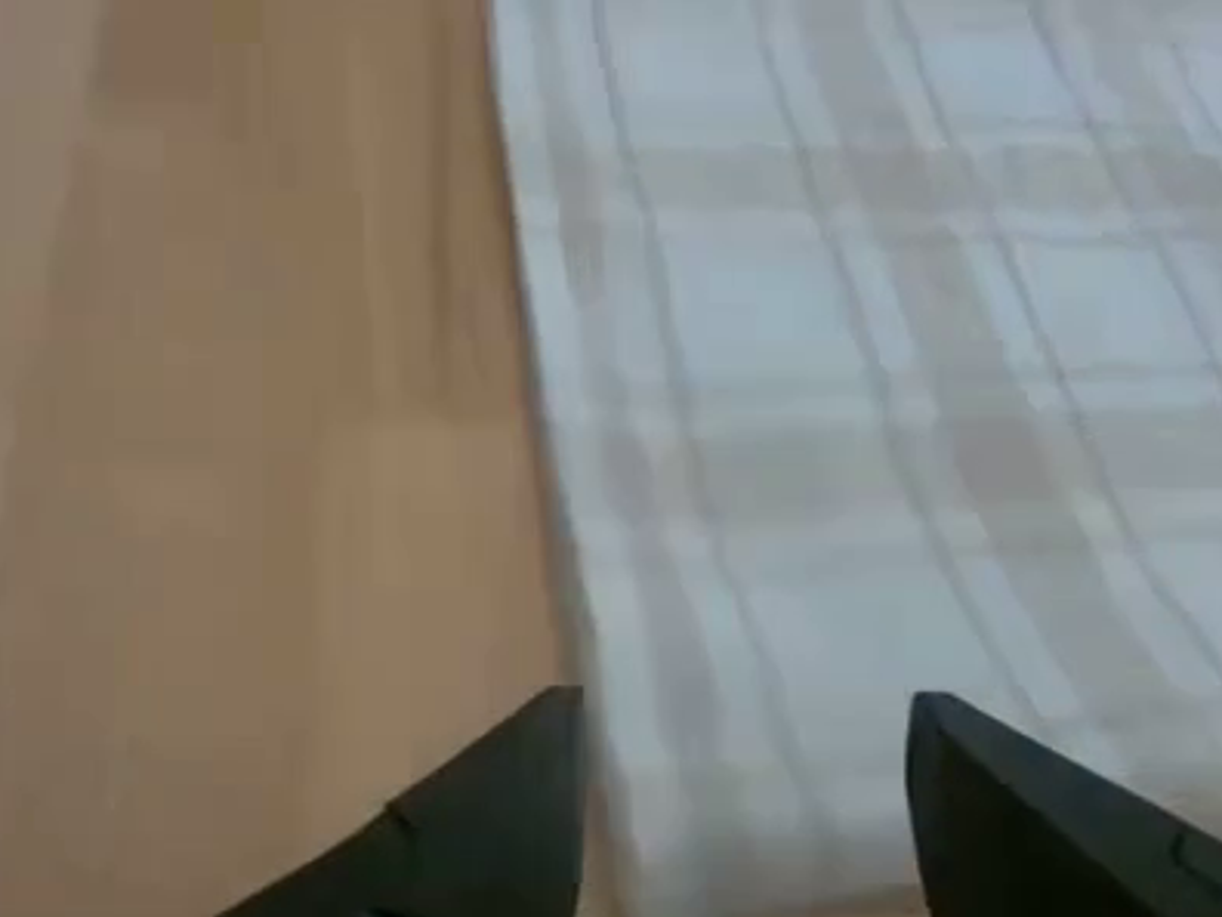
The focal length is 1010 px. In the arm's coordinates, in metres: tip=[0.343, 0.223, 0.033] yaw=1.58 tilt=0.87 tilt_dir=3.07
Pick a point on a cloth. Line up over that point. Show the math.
Cloth: pixel (1084, 307)
Where the gripper would land: (702, 827)
Offset right in the picture: about 0.084 m
Offset up in the picture: about 0.112 m
Picture right, in the arm's axes = (cos(yaw), sin(yaw)) = (cos(1.58), sin(1.58)) = (-0.009, 1.000)
Picture up, in the arm's axes = (-sin(yaw), cos(yaw)) = (-1.000, -0.009)
Move = offset right * picture right + offset up * picture up = 0.084 * (-0.009, 1.000) + 0.112 * (-1.000, -0.009) = (-0.113, 0.083) m
New position = tip + move = (0.343, 0.223) + (-0.113, 0.083) = (0.230, 0.306) m
Distance to move = sqrt((-0.113)^2 + 0.083^2) = 0.140 m
Lined up to begin with (within 0.02 m)? 0.140 >= 0.02, so no
